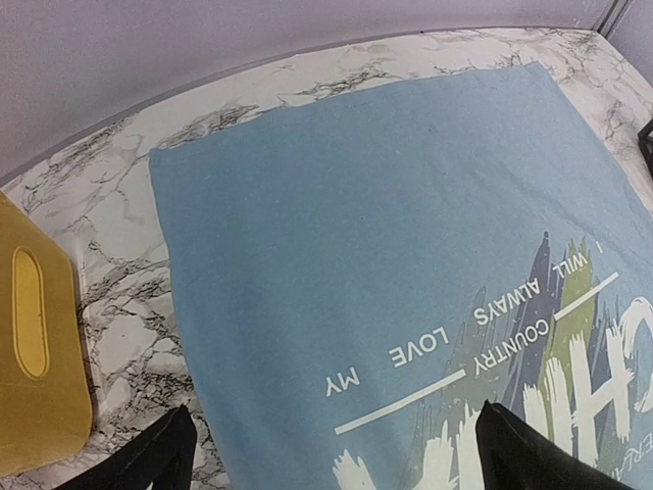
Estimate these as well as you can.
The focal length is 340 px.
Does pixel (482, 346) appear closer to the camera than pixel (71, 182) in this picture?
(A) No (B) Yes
(B)
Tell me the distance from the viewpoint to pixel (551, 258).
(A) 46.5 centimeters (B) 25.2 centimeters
(B)
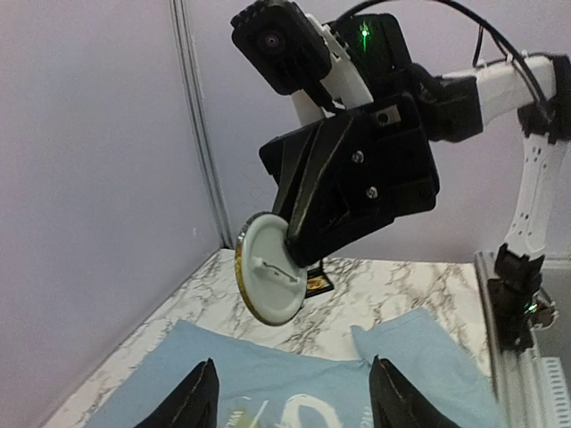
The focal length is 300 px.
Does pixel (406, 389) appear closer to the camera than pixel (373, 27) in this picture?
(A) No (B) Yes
(B)
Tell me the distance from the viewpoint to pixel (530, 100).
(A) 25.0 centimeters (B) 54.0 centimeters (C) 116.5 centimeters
(A)
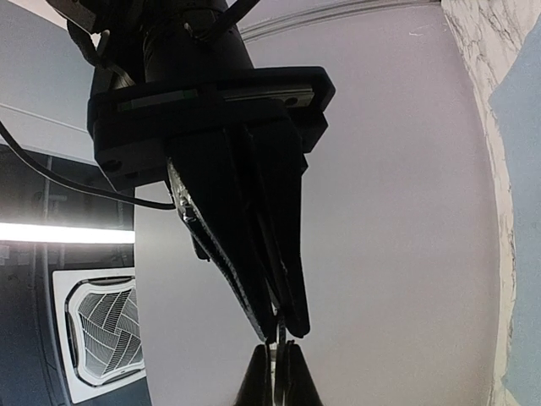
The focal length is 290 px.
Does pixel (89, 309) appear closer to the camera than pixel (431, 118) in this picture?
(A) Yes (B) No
(B)
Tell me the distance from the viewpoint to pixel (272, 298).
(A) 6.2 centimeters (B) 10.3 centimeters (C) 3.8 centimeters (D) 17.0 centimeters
(B)
